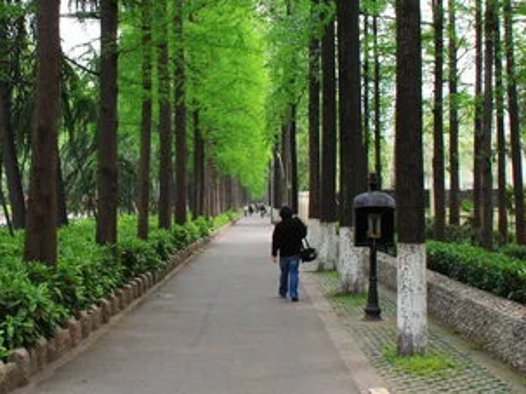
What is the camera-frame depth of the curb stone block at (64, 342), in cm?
958.6
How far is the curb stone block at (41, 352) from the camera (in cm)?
881.2
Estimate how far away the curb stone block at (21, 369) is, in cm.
793.4
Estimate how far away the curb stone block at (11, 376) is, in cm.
765.6
